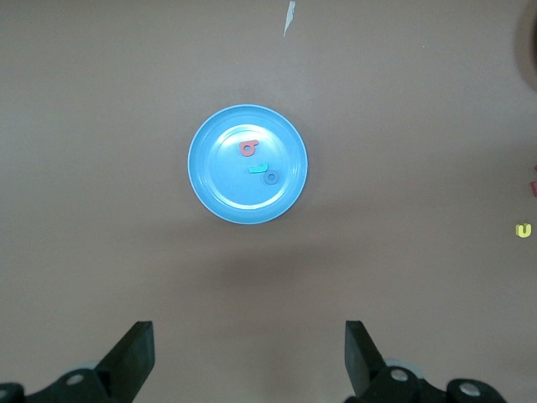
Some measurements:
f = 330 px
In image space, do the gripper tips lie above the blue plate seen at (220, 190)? no
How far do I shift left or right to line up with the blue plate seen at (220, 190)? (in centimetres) 7.8 centimetres left
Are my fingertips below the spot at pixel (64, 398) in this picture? no
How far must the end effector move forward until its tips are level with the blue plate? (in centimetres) 40.0 centimetres
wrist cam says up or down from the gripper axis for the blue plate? up
